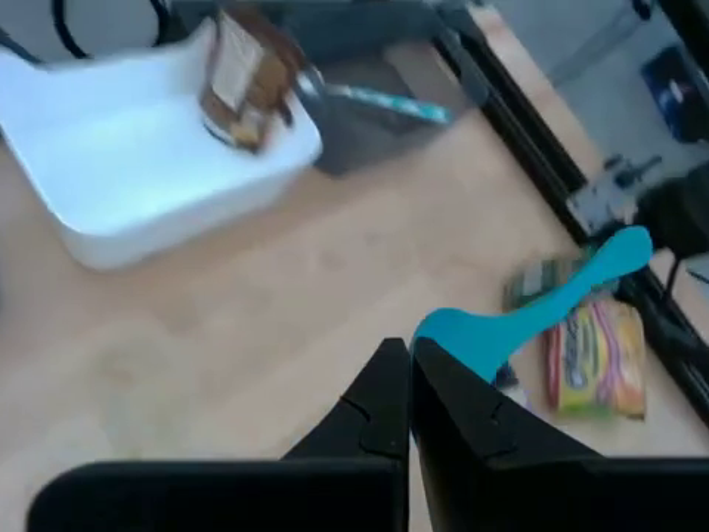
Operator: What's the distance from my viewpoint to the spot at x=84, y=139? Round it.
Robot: 37 centimeters
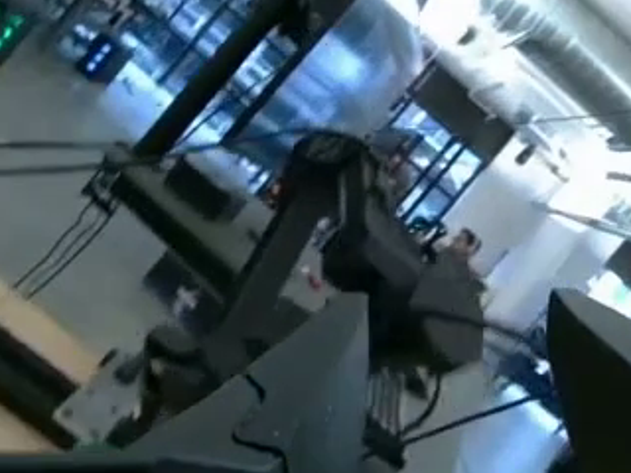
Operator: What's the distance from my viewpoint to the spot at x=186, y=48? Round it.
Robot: 498 centimeters
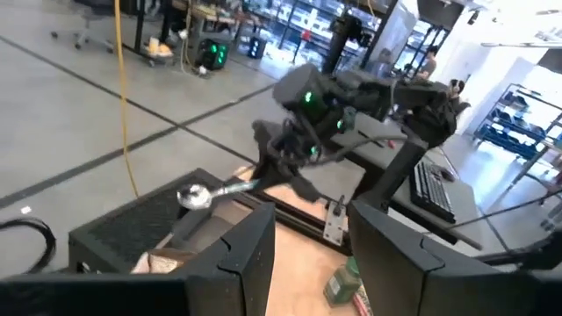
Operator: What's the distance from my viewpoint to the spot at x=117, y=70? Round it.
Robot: 337 centimeters
